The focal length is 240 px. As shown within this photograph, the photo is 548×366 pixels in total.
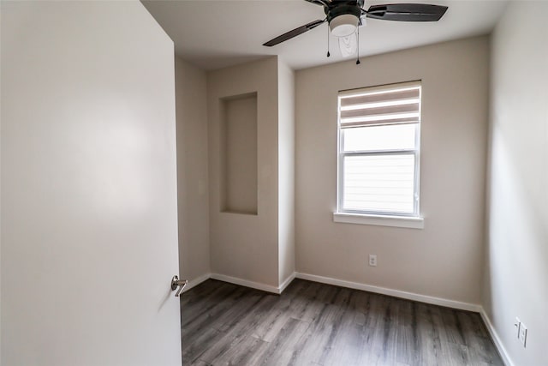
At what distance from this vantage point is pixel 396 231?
2.61 m

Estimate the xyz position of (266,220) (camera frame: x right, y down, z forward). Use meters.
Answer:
(-0.08, 0.44, 2.80)

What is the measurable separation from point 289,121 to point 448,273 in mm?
2329

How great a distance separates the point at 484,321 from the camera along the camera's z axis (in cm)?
217

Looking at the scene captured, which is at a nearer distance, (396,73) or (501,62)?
(501,62)

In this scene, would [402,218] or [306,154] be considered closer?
[402,218]

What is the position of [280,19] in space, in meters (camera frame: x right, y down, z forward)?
(0.05, -1.35, 1.98)

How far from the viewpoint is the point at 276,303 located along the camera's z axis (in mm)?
2553

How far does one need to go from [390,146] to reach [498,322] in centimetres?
176

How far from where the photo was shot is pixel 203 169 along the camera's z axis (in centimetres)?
307

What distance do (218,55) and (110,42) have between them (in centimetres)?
211

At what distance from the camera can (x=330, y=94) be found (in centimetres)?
286

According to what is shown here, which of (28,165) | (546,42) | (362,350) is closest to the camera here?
(28,165)

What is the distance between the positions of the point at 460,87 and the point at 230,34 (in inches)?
88.1

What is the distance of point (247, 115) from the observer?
3.06 metres

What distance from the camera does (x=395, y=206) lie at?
2648 millimetres

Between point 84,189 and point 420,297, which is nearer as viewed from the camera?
point 84,189

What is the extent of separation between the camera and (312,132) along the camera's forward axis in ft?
9.75

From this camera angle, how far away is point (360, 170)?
110 inches

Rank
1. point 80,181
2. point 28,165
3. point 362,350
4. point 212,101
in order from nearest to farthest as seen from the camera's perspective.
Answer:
point 28,165
point 80,181
point 362,350
point 212,101

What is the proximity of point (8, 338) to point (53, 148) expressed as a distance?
1.36 feet

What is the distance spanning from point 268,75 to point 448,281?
286 cm

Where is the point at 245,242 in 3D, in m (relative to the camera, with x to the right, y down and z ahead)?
(-0.35, 0.72, 2.95)
